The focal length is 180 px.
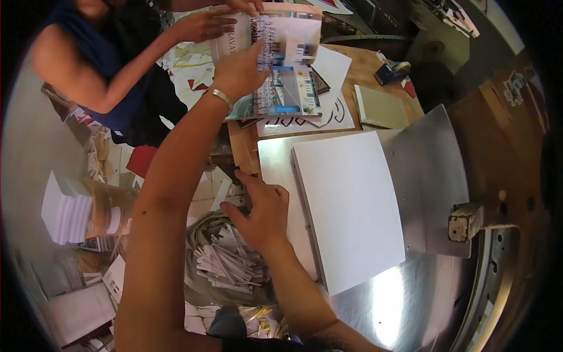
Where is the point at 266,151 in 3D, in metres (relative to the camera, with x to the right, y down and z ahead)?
(-0.021, -0.053, 0.390)

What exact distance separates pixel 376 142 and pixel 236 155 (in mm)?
348

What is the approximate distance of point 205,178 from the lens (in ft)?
3.634

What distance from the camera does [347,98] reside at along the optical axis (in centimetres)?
49.6

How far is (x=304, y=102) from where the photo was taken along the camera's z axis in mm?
458

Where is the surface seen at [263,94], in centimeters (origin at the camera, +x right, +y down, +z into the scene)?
(-3.6, -22.2, 45.5)

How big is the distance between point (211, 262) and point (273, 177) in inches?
20.47

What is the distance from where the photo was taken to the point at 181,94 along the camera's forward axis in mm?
1237

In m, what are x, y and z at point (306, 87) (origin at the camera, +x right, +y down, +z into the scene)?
(0.085, -0.254, 0.470)

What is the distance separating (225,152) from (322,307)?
0.452m

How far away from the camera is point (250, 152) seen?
47.4 cm

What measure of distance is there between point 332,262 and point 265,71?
412 mm

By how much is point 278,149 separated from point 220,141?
19.9cm

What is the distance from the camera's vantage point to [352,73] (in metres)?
0.512

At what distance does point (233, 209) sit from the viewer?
310 mm

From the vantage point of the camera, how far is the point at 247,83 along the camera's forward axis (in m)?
0.302

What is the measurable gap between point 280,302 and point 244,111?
44.3 cm

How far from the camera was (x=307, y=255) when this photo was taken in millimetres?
384
